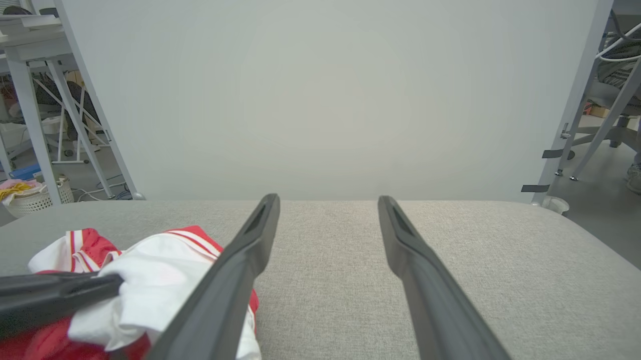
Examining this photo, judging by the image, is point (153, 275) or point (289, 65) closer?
point (153, 275)

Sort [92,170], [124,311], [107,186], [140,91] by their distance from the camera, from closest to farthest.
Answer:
1. [124,311]
2. [140,91]
3. [107,186]
4. [92,170]

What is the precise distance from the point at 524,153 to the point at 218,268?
0.729 metres

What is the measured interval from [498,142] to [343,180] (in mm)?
382

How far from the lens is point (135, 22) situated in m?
0.563

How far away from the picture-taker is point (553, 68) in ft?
1.599

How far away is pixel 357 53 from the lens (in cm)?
52.8

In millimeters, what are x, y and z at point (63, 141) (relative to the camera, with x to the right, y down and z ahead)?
(-2229, -336, 2039)

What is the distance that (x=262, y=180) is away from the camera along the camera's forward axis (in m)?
0.705

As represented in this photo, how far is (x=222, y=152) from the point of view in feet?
2.248

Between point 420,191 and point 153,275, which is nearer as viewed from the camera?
point 153,275

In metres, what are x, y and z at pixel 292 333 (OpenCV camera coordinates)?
(-0.025, 0.142, 0.222)

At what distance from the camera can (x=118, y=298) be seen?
13.4 cm

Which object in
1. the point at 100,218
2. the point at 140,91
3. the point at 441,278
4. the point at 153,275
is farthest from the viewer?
the point at 140,91

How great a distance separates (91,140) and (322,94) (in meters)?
2.754

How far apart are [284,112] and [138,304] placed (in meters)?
0.539

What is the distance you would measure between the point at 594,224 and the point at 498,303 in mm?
1179

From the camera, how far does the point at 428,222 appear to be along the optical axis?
0.374 metres

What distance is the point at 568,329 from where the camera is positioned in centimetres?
21.2

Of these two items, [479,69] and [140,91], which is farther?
[140,91]

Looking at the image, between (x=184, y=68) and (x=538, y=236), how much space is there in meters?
0.776

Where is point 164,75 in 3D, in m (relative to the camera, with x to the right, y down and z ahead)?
(-0.393, -0.264, 0.610)

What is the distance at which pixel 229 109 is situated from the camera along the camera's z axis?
24.63 inches
